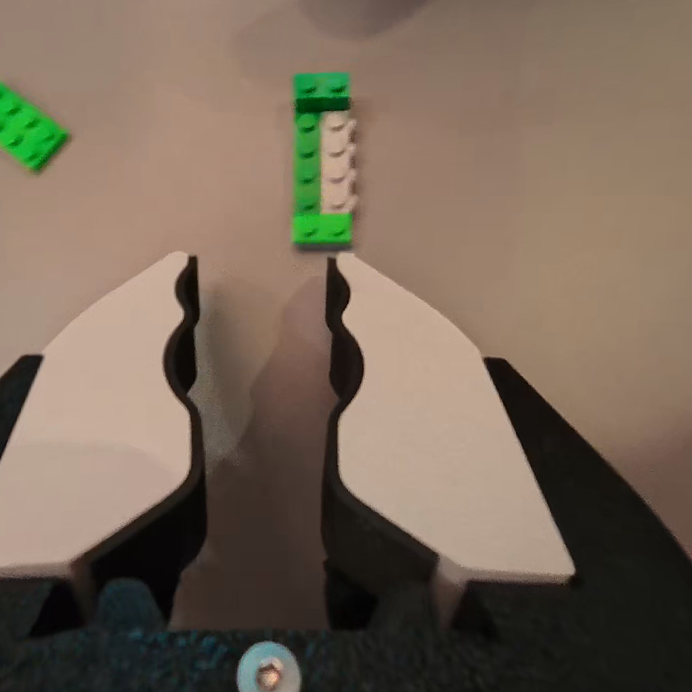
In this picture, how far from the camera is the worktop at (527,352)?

I'd say 15.5 centimetres.

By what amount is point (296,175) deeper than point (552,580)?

Roughly 8.3 centimetres.

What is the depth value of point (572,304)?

15.8 centimetres, roughly.

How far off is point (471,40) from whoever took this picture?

That's 16.7 centimetres.

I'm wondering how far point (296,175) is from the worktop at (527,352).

roughly 7.9 centimetres

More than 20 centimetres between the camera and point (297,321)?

no

